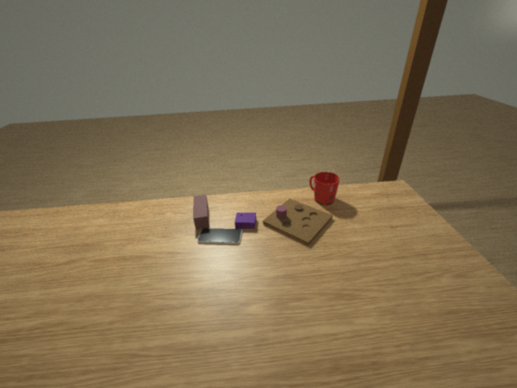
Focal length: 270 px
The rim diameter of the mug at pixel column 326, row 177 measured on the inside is 0.09 m.
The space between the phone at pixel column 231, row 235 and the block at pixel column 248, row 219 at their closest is 0.01 m.
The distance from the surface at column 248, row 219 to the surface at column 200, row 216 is 0.16 m.
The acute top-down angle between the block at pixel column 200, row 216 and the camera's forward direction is 9°.
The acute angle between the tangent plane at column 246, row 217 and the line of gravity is 90°.
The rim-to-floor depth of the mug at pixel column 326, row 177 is 0.09 m.
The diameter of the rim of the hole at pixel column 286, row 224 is 0.03 m.
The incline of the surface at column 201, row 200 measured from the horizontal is 0°.
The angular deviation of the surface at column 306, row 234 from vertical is 90°.
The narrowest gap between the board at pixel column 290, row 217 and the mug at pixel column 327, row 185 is 0.05 m.
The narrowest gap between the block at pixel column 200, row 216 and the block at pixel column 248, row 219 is 0.09 m.
